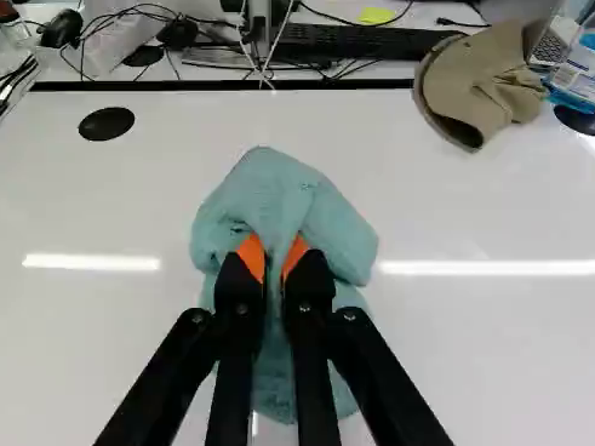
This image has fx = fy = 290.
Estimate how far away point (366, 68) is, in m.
0.588
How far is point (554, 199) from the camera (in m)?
0.390
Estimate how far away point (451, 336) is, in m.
0.284
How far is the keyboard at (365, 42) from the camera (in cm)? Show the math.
Real size ≈ 32.5 cm
Opposite edges: (279, 40), (435, 44)
Size in the image = √((435 - 279)² + (44 - 40)²) = 156 px
Distance = focal length · real size / size in the image = 290 · 32.5 / 156 = 60.4 cm
